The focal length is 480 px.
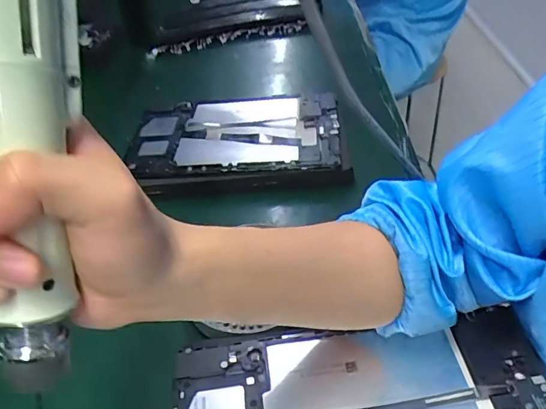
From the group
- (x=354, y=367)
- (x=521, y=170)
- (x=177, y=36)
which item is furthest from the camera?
(x=177, y=36)

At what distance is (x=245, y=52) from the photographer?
0.780 metres

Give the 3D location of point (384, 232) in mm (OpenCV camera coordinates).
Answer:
(70, 18, 302)

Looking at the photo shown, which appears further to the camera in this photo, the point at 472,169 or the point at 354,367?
the point at 354,367

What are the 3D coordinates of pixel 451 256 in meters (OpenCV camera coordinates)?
(0.114, 0.034, 0.309)

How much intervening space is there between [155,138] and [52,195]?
16.53 inches

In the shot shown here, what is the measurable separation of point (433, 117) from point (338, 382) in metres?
1.404

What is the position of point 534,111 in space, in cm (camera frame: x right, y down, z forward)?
(14.2, -5.1, 26.3)

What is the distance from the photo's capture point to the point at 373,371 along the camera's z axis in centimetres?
32.6

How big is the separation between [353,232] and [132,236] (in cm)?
15.7

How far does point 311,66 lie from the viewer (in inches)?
32.01

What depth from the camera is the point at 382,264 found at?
0.964ft

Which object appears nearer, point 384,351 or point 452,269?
point 452,269

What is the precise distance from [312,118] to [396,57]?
2.153ft

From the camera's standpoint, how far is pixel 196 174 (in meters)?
0.510

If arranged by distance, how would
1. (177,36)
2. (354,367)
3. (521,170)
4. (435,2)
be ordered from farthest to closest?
(435,2) > (177,36) > (354,367) > (521,170)

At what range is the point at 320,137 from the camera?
53.0 centimetres

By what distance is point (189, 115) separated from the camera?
592mm

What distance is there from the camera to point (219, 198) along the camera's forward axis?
0.505 metres

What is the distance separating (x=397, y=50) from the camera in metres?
1.114

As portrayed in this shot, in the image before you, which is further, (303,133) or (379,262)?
(303,133)

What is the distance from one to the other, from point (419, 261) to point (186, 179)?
0.953ft
